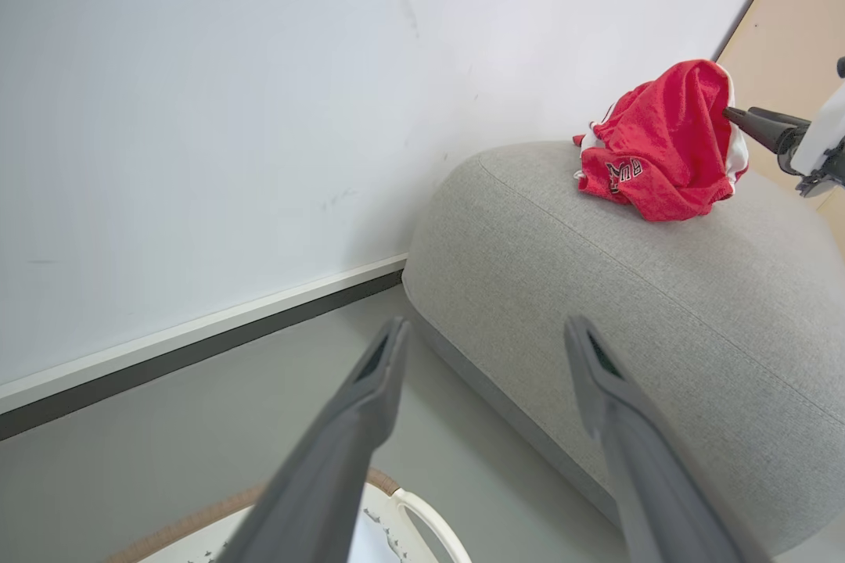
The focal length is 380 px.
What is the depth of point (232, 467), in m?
0.425
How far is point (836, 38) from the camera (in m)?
1.145
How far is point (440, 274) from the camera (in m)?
0.503
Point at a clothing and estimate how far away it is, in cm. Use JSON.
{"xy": [663, 151], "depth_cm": 40.2}
